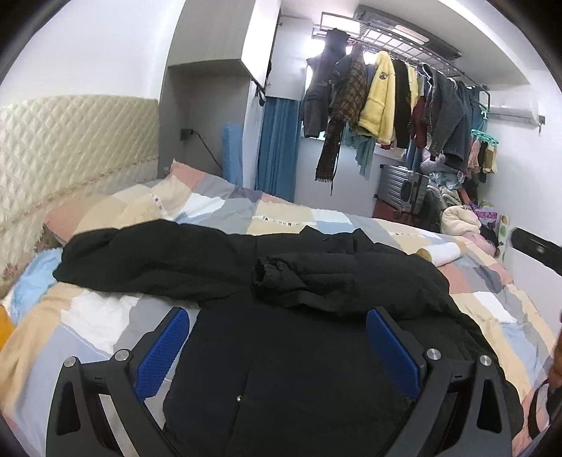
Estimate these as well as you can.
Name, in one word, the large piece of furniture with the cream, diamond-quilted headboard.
Bed
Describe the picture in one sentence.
A gripper with blue-padded fingers is over a bed with a black garment spread out on it, in a room where clothes hang from an overhead rack.
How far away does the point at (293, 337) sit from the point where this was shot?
29.4 centimetres
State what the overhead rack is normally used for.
Hanging clothes
